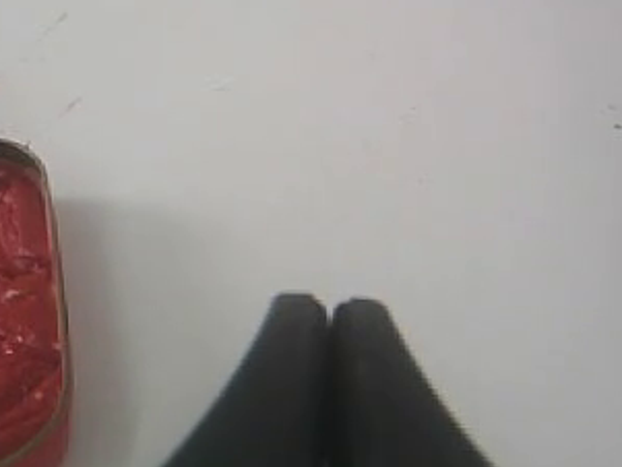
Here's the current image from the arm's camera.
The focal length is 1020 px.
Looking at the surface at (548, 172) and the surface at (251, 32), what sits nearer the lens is the surface at (548, 172).
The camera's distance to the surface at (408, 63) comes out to 0.44m.
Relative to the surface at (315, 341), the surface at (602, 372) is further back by 0.22m.
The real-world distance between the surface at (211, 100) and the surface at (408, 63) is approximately 0.09m.
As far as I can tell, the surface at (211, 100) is 0.42m from the camera.
